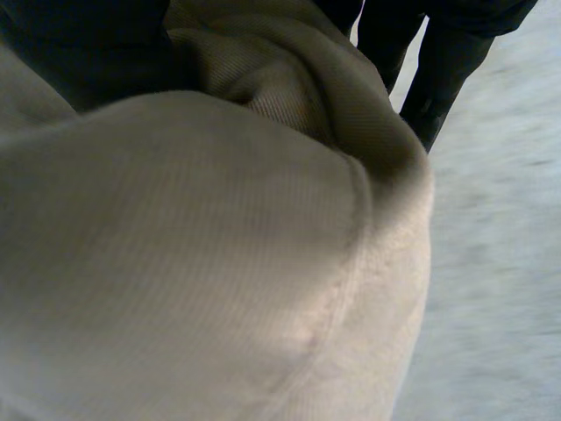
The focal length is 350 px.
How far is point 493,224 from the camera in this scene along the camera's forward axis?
0.532 m

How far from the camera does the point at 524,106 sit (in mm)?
573

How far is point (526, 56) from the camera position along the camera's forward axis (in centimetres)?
59.6

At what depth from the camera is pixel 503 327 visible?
1.604 feet

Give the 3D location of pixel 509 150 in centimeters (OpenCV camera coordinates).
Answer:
(37.9, -9.3, 55.8)

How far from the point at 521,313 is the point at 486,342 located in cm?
6.5

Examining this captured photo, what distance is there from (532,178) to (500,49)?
0.249m

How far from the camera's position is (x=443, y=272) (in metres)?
0.530

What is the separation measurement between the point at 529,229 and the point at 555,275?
7.3cm

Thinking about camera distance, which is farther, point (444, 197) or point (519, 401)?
point (444, 197)

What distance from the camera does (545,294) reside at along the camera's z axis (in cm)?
48.8

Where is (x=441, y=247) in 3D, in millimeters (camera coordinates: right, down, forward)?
(258, 63, 541)

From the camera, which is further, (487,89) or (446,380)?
(487,89)

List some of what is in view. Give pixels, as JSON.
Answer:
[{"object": "shorts", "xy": [194, 264]}]

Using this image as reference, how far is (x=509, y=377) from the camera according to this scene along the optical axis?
0.470m

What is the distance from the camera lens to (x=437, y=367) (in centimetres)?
49.5

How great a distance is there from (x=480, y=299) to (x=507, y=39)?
46.4cm
